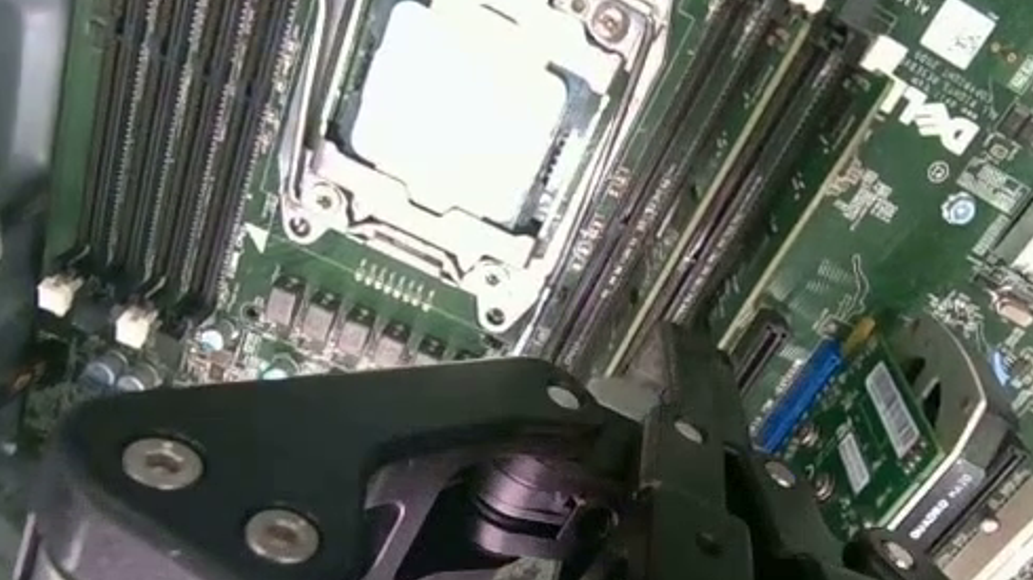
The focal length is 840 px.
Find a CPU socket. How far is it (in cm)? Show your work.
Position in the image: (475, 76)
Edges: (298, 80), (617, 152)
Apparent span = √((617 - 298)² + (152 - 80)²) = 327 px
True span ≈ 7.8 cm
Depth = focal length · true span / apparent span = 840 · 7.8 / 327 = 20.0 cm
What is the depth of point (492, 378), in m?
0.11
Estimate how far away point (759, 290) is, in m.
0.20
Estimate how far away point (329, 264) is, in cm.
22.5
